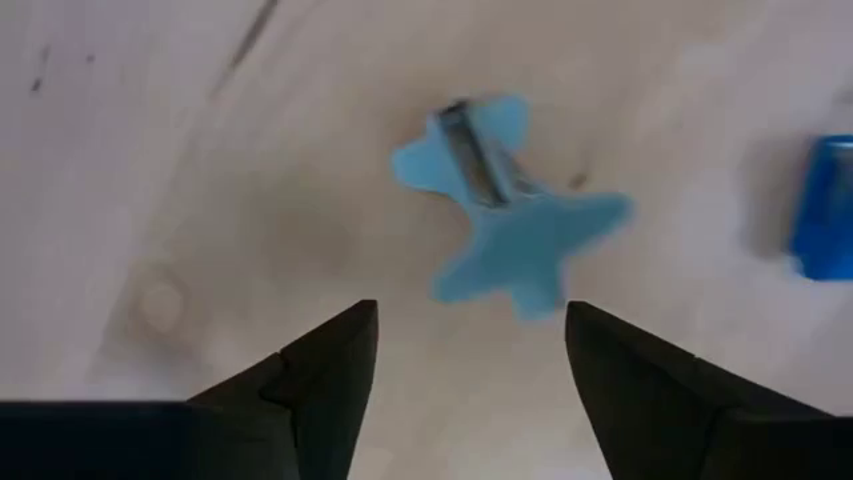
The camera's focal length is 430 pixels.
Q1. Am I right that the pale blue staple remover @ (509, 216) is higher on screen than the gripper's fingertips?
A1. Yes.

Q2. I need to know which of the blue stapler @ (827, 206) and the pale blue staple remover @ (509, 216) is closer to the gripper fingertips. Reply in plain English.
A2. Checking the blue stapler @ (827, 206) against the pale blue staple remover @ (509, 216), the one nearer my gripper is the pale blue staple remover.

